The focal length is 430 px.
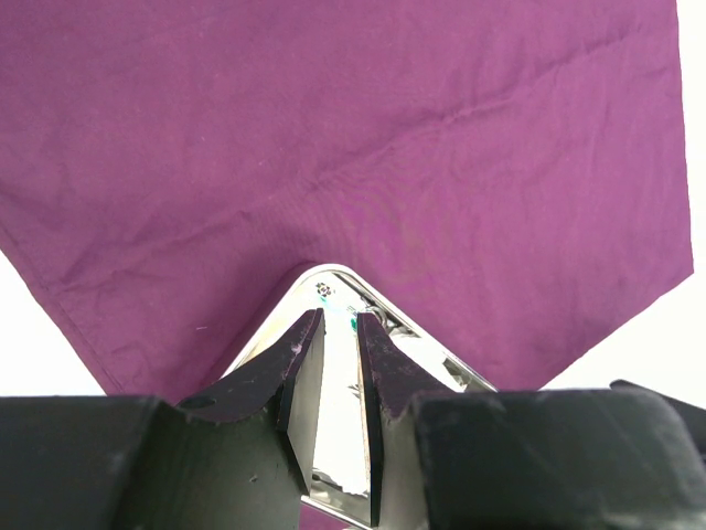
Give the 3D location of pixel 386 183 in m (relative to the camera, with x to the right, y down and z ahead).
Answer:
(0.024, -0.068, 0.338)

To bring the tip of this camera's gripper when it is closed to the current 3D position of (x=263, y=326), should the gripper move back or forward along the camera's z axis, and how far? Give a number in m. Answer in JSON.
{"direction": "forward", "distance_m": 0.151}

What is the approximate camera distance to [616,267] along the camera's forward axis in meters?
0.471

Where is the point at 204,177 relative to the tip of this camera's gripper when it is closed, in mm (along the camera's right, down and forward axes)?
(-94, -78, 135)

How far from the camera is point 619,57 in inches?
15.94

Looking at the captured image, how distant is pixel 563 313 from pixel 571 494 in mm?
470

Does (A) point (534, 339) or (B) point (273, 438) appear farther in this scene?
(A) point (534, 339)

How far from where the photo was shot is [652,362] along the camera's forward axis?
542mm

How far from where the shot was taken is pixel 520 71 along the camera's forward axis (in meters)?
0.364

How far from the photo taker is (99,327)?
0.280 m

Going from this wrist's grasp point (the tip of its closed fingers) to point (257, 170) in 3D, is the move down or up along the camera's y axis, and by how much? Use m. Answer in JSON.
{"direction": "up", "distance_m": 0.086}

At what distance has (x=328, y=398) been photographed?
363 mm

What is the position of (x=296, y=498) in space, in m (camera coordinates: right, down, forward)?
(-0.013, 0.048, 0.090)

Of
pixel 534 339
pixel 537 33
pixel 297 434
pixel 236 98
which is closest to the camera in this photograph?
pixel 297 434

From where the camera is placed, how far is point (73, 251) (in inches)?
10.41

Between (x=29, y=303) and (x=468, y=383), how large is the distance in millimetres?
331

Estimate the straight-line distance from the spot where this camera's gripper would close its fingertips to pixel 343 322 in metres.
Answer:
0.198

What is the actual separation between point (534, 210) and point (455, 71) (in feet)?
0.490

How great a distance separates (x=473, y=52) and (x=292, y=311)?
25.0cm

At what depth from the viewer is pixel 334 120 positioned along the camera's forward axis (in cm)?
31.1

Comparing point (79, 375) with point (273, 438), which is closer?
point (273, 438)

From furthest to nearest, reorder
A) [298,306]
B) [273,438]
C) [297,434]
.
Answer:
[298,306], [297,434], [273,438]

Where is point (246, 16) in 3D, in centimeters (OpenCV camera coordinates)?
(-7.0, -16.3, 27.4)

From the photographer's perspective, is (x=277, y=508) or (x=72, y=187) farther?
(x=72, y=187)

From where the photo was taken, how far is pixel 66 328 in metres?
0.273

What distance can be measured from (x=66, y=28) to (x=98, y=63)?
2.2cm

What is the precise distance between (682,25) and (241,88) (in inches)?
17.50
